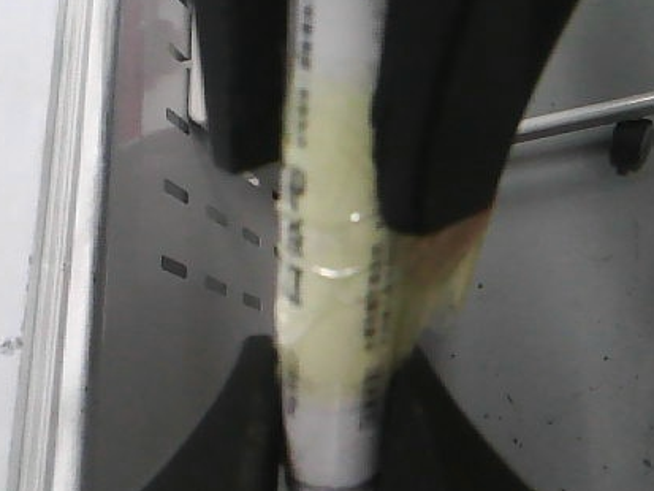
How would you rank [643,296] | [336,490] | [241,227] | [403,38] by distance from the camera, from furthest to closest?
[643,296] → [241,227] → [336,490] → [403,38]

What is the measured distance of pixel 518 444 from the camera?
103.5cm

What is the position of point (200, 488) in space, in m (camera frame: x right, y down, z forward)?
(-0.012, 0.023, 0.077)

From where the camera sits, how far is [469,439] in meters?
0.09

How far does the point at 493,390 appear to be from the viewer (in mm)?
1065

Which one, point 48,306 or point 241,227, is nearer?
point 48,306

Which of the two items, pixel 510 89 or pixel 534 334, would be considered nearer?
pixel 510 89

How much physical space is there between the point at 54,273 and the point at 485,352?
90.5cm

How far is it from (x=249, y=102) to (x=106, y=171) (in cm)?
17.0

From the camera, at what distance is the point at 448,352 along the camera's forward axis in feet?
3.61

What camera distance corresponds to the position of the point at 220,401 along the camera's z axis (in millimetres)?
95

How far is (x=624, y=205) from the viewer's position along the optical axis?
3.498 ft

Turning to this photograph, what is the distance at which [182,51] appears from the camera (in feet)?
1.43

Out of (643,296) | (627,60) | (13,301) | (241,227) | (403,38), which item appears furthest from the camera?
(627,60)

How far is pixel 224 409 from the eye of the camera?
0.304ft

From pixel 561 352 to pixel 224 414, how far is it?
1.01 m

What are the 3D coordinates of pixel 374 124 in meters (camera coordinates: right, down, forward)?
(0.005, -0.013, 0.086)

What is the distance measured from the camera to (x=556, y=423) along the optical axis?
3.361 feet

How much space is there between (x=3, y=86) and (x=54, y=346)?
8.7 centimetres

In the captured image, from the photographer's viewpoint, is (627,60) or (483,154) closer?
(483,154)

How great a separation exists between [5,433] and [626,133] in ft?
3.25

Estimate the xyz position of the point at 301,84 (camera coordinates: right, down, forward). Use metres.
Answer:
(-0.003, -0.018, 0.085)

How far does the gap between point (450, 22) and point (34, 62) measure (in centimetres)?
21.7
